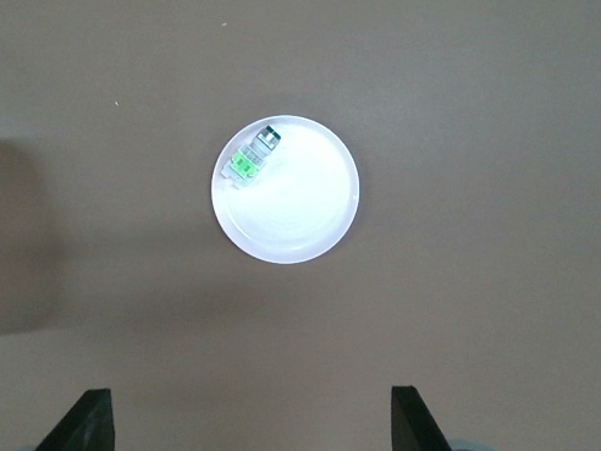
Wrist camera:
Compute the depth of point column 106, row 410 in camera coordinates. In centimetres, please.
14.6
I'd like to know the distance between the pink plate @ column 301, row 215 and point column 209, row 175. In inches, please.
5.0
